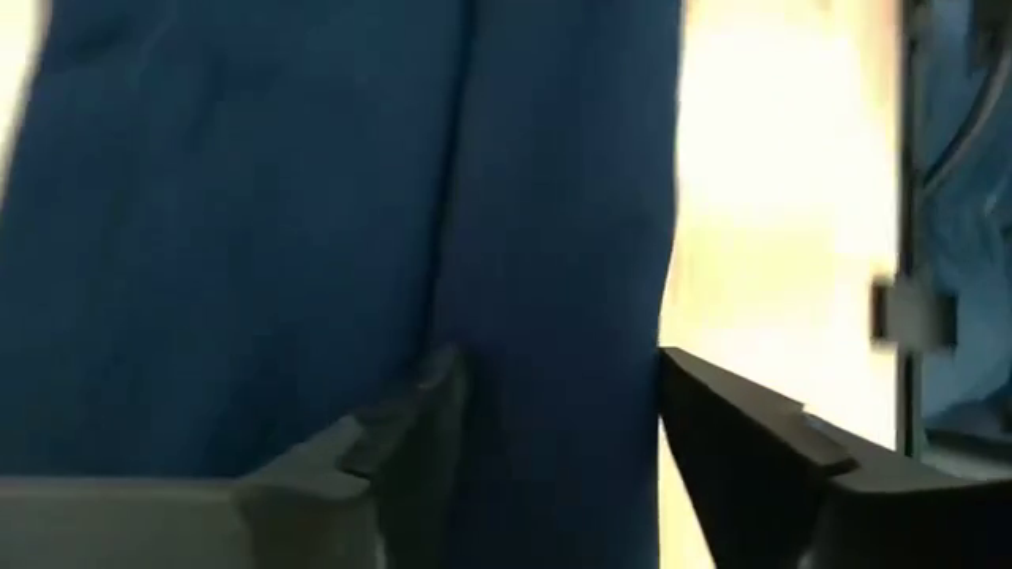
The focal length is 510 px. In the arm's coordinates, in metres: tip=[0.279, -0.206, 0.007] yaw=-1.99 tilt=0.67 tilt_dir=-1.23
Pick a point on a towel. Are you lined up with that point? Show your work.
Towel: pixel (562, 316)
Where the gripper would land if lowered straight down: (557, 381)
Offset right in the picture ≈ -0.001 m
Offset up in the picture ≈ 0.014 m
Picture right, in the arm's axes = (cos(yaw), sin(yaw)) = (cos(-1.99), sin(-1.99)) = (-0.407, -0.913)
Picture up, in the arm's axes = (-sin(yaw), cos(yaw)) = (0.913, -0.407)
Move = offset right * picture right + offset up * picture up = -0.001 * (-0.407, -0.913) + 0.014 * (0.913, -0.407) = (0.013, -0.005) m
Goal = tip + move = (0.279, -0.206) + (0.013, -0.005) = (0.292, -0.211) m
Length of the move = sqrt(0.013^2 + (-0.005)^2) = 0.014 m
Lined up (within 0.02 m)? 0.014 < 0.02, so yes
